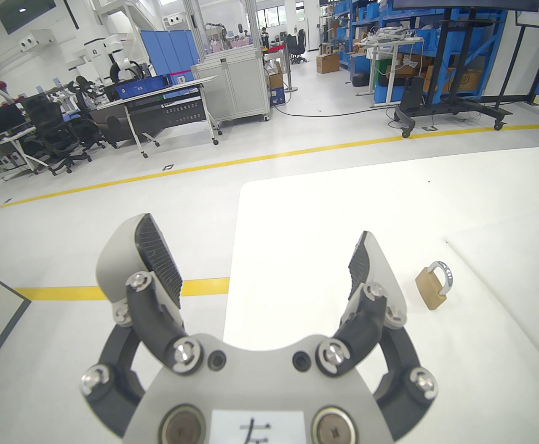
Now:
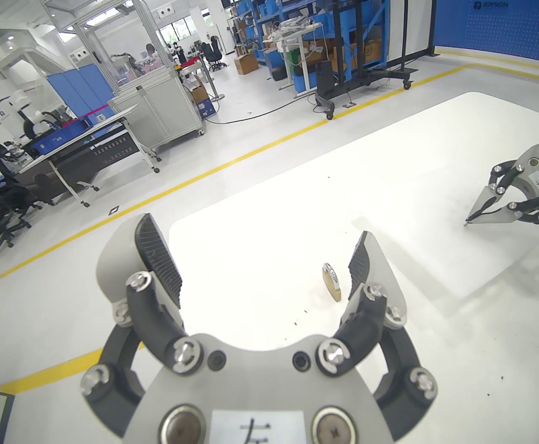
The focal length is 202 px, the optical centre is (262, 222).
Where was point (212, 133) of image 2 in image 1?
[277, 121]
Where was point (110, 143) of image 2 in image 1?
[183, 105]
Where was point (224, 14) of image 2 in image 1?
[318, 11]
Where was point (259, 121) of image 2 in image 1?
[327, 121]
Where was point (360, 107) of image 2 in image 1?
[441, 133]
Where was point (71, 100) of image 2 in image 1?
[156, 59]
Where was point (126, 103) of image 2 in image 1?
[208, 72]
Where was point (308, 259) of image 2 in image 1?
[398, 257]
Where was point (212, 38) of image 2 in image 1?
[300, 31]
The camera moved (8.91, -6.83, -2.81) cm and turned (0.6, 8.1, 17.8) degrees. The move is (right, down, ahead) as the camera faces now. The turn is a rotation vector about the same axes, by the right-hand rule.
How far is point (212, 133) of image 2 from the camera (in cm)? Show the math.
Match in image 1: (277, 121)
Lens distortion: small
Corrected for the turn = (277, 121) rotated by (-0.6, -8.1, -17.8) degrees = (217, 127)
Disparity in y = 127 - 133 = -6 px, too small to triangulate
Depth: about 290.6 cm
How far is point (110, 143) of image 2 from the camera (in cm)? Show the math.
Match in image 1: (183, 105)
Lens distortion: too large to triangulate
Depth: about 230.8 cm
